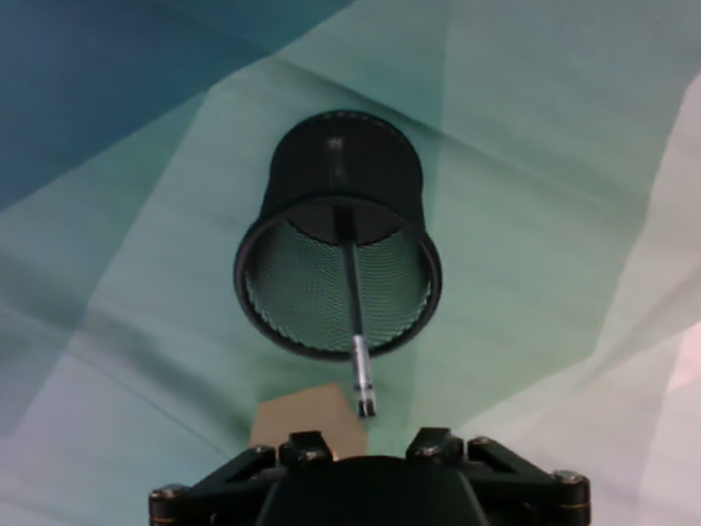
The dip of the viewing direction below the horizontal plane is 55 degrees.
